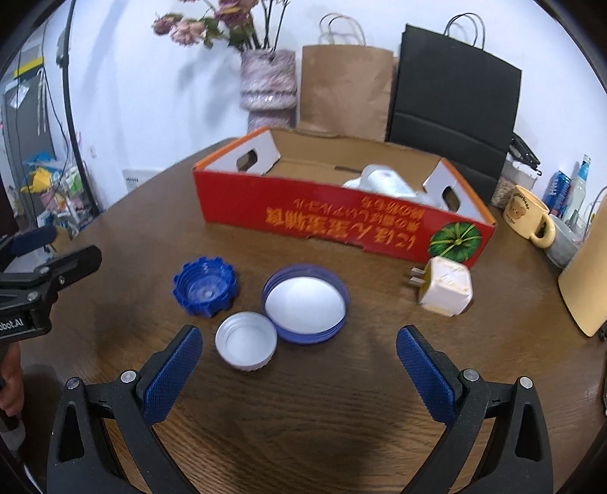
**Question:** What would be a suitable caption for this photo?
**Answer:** A gripper reaches over a table holding a few caps, a plug adapter and an open box.

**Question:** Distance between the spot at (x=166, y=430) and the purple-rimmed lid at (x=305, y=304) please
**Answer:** 144 mm

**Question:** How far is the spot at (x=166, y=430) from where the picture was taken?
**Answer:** 103 mm

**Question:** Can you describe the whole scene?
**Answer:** A wooden table holds several round caps and lids, a plug adapter and an open cardboard box with printed writing on its side. Behind the box are a vase of flowers and two shopping bags against a pale wall. Gripper fingers with ridged pads reach in from the bottom of the view.

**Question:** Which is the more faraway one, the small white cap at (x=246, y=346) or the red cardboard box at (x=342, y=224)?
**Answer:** the red cardboard box

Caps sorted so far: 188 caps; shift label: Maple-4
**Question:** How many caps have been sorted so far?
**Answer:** 188 caps

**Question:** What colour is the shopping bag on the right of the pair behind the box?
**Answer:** The shopping bag on the right is black.

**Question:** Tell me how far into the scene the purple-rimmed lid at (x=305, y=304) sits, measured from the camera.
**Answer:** 183 mm

